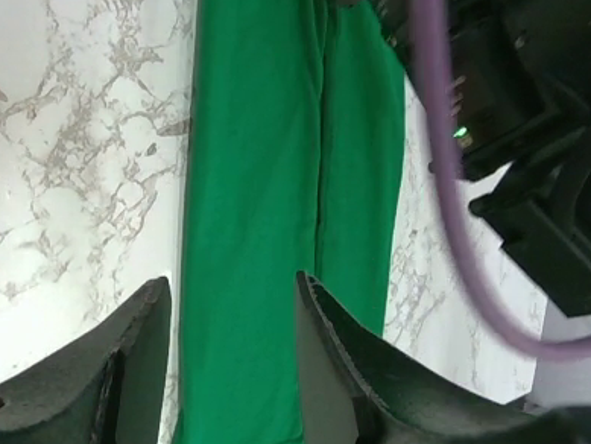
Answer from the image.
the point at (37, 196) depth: 293mm.
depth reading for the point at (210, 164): 363mm.
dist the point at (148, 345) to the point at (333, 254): 359mm.
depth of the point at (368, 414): 71mm.
